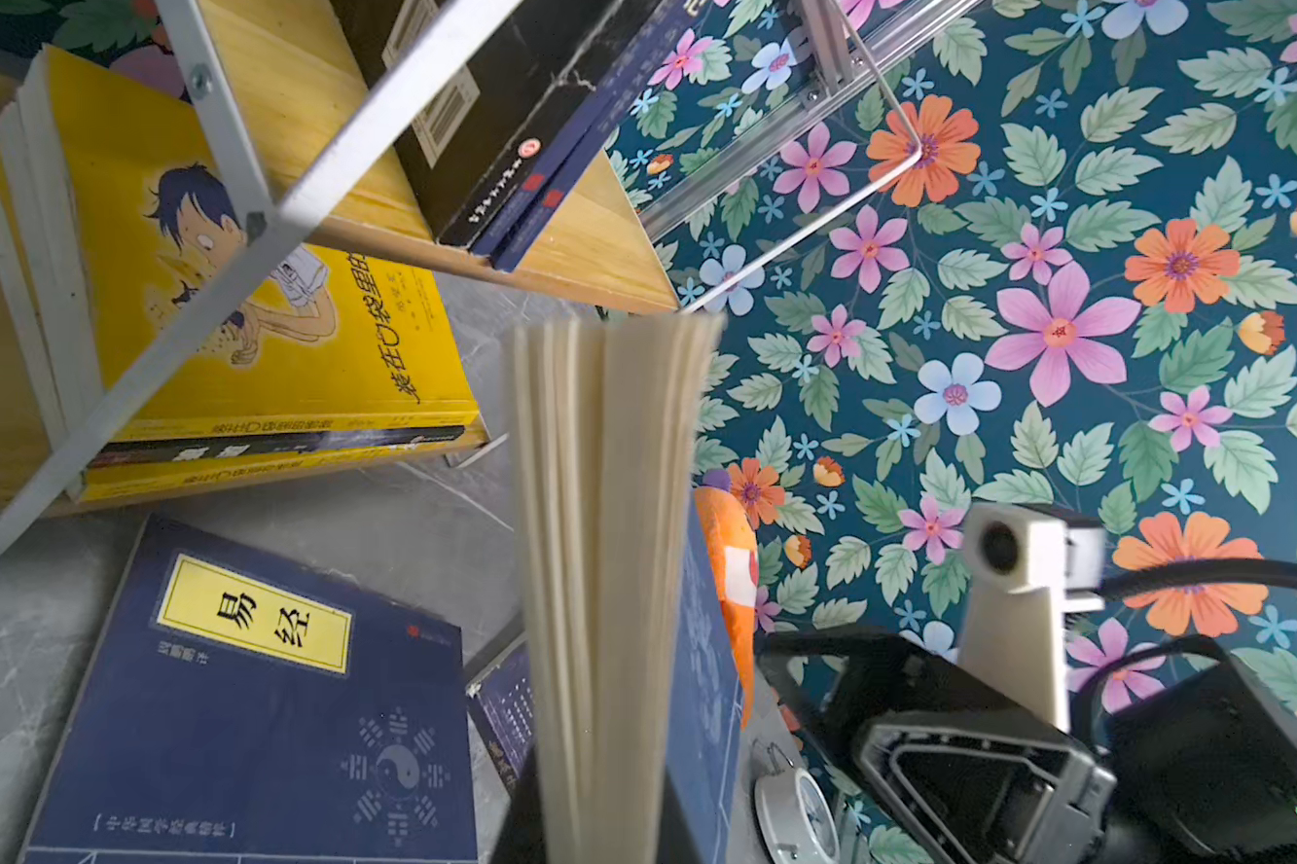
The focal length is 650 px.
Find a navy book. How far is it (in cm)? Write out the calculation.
Position in the image: (265, 742)
Edge pixels: (74, 705), (463, 704)
Apparent size = √((463 − 74)² + (705 − 704)²) = 389 px
Real size ≈ 18.2 cm
Distance from the camera = focal length × real size / apparent size = 650 × 18.2 / 389 = 30.4 cm
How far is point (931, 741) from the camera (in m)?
0.236
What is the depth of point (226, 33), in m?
0.163
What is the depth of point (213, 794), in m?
0.261
